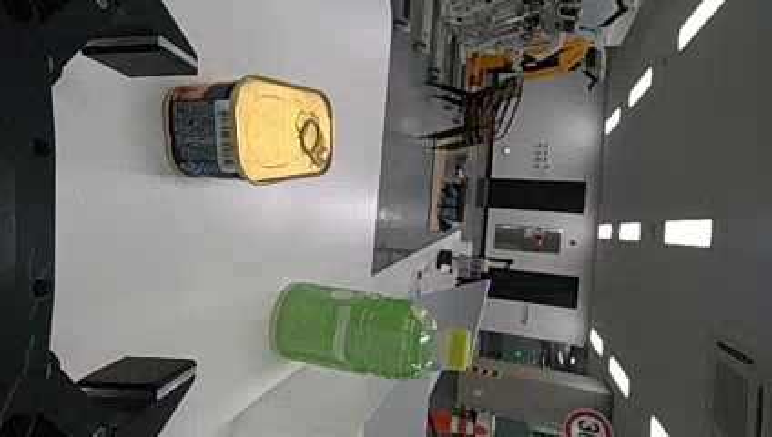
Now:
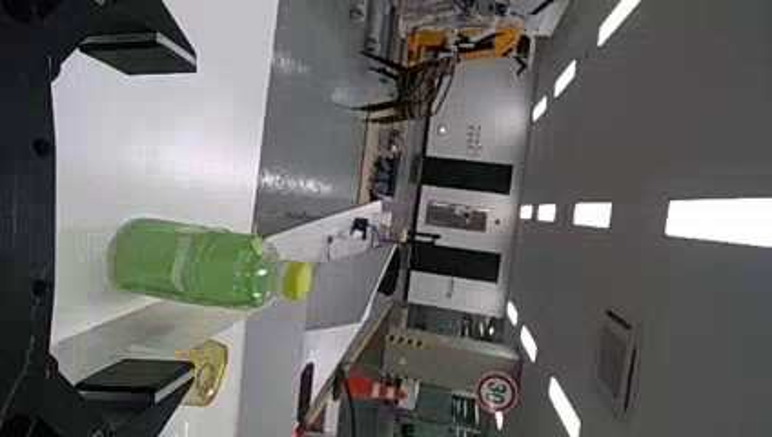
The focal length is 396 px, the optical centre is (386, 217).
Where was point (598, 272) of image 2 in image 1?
[700, 297]
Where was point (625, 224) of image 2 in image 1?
[732, 243]
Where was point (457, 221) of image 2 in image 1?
[529, 243]
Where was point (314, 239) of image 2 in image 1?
[404, 276]
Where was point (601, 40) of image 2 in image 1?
[682, 45]
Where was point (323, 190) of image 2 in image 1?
[394, 219]
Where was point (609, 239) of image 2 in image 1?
[711, 260]
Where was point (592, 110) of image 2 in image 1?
[677, 118]
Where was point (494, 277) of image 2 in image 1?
[573, 303]
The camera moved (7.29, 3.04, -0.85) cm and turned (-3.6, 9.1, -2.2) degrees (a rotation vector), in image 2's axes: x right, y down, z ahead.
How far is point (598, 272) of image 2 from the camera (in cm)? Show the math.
Same point in image 1: (700, 297)
Lens distortion: small
Without the rotation = (700, 297) rotated by (3.6, -9.1, 2.2) degrees = (603, 274)
Parallax in x = 603 - 598 = 5 px, too small to triangulate
Depth by eye ~ 417.3 cm
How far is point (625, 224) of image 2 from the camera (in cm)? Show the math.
Same point in image 1: (732, 243)
Lens distortion: small
Without the rotation = (732, 243) rotated by (3.6, -9.1, 2.2) degrees = (633, 227)
Parallax in x = 633 - 625 = 8 px, too small to triangulate
Depth by eye ~ 374.8 cm
